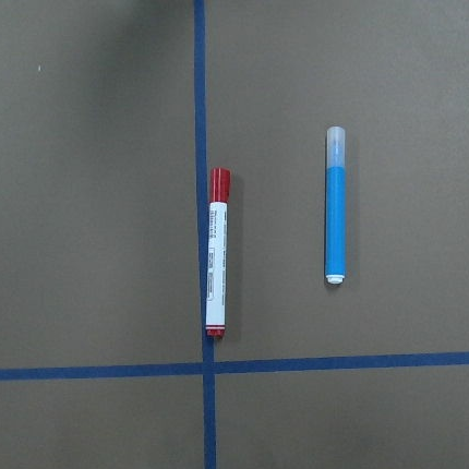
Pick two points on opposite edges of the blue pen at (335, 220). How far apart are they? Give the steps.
Physical size ≈ 13.4 cm
Opposite edges: (335, 127), (335, 284)
Apparent size = 284 - 127 = 157 px
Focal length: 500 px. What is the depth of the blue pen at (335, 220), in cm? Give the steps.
Distance = focal length · physical size / apparent size = 500 · 13.4 / 157 = 42.7 cm
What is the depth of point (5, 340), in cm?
45.0
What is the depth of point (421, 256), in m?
0.413
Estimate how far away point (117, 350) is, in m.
0.436
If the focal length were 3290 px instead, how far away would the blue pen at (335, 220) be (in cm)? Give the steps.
Distance = focal length · physical size / apparent size = 3290 · 13.4 / 157 = 280.8 cm
